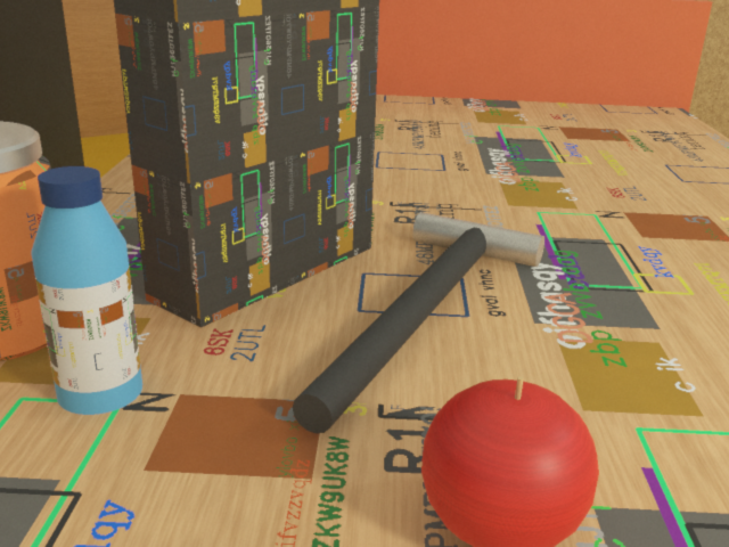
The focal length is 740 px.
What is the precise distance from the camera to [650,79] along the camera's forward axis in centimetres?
119.9

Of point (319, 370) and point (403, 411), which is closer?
point (403, 411)

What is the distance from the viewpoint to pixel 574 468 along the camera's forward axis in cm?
30.4

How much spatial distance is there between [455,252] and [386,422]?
197mm

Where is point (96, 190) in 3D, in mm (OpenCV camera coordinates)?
(-138, -43, 386)

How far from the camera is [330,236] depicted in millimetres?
597

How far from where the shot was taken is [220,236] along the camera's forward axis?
502 millimetres

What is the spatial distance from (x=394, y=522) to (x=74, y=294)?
0.657ft

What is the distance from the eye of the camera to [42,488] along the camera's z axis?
367 millimetres

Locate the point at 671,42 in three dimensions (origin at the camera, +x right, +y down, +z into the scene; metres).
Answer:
(0.489, -0.368, 1.174)

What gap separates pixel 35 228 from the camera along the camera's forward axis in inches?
17.78

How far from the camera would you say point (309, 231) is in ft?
1.882

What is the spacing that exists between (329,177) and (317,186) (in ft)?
0.049

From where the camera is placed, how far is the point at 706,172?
887 millimetres

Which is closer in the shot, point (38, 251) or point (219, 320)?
point (38, 251)

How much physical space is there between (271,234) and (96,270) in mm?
170

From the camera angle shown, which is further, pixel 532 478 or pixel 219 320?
pixel 219 320
